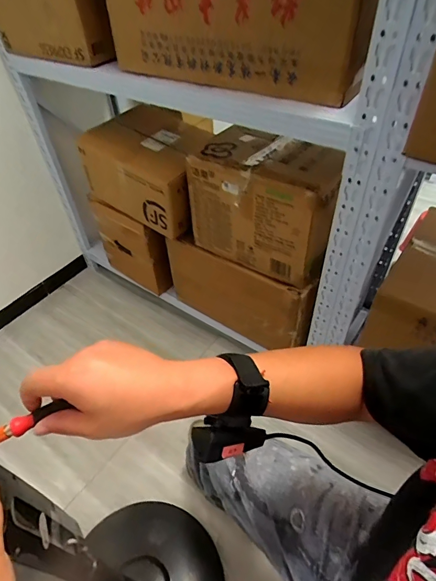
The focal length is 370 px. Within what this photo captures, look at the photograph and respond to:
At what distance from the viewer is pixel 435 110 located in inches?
23.00

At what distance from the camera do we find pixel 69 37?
0.935m

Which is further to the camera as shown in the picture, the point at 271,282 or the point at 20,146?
the point at 20,146

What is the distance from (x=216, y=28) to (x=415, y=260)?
2.289 ft

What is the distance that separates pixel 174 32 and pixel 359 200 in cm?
52.4

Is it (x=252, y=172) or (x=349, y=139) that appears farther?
(x=252, y=172)

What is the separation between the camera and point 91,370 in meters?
0.295

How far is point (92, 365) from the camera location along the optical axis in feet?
0.982

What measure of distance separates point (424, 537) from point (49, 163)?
153.2 cm

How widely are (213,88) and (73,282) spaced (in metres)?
1.175

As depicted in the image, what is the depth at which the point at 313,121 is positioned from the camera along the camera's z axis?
705 millimetres

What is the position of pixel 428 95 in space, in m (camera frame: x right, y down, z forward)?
(0.304, -0.281, 0.543)

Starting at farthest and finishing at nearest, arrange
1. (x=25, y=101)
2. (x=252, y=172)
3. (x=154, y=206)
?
1. (x=25, y=101)
2. (x=154, y=206)
3. (x=252, y=172)

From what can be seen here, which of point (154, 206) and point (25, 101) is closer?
point (154, 206)

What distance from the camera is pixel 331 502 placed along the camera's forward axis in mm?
553

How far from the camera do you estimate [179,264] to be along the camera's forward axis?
1.241 metres

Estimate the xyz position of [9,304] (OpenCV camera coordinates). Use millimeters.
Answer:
(-888, 59, 1579)

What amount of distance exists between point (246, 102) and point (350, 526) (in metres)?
0.761

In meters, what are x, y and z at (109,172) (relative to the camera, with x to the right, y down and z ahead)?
(-0.327, -0.355, 1.123)

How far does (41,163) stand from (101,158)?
523mm

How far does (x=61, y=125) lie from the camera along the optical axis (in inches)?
53.76

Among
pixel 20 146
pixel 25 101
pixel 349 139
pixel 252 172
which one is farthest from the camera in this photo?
pixel 20 146

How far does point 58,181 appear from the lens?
1.460m
